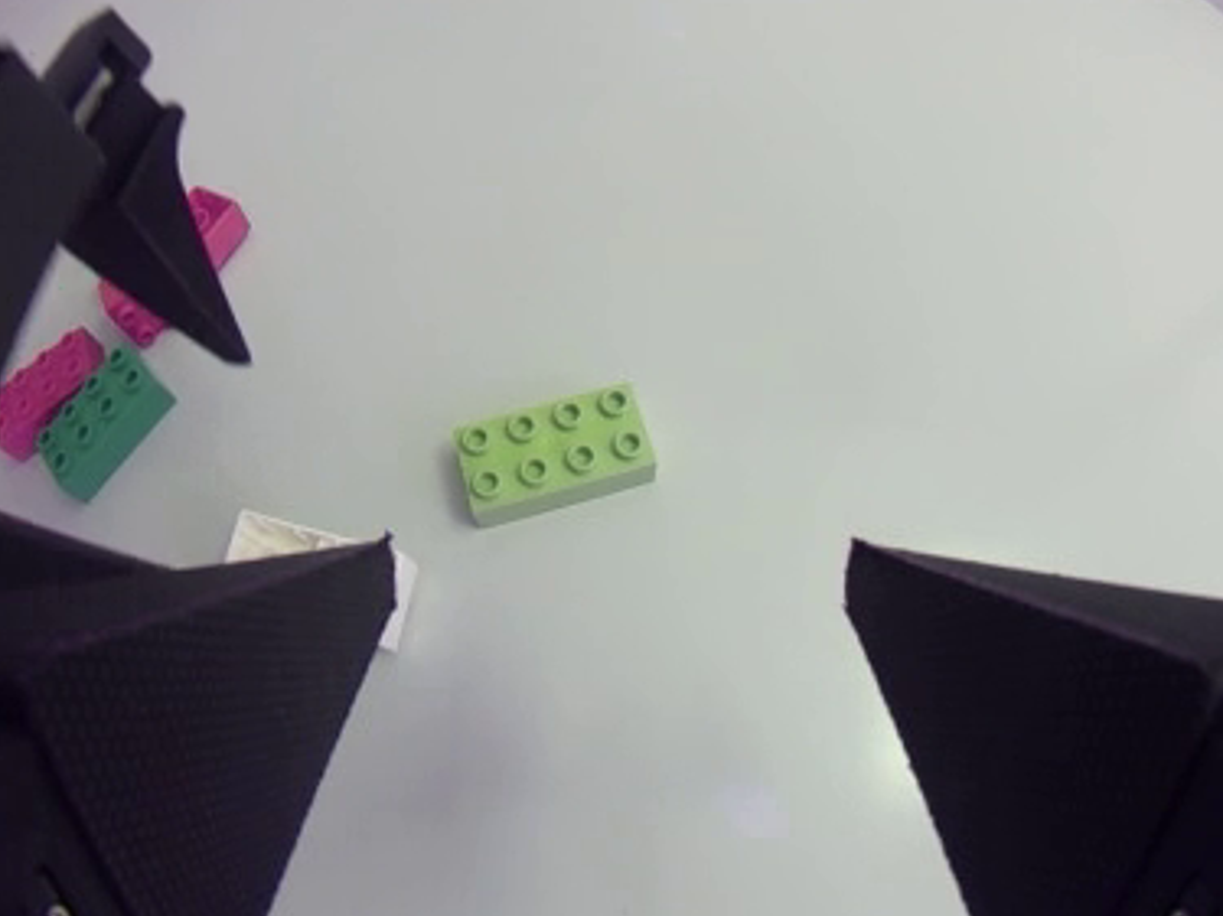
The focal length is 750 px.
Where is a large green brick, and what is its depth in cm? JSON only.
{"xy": [546, 458], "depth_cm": 23.9}
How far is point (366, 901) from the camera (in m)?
0.18
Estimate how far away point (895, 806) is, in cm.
20.2
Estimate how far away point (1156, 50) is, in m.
0.40
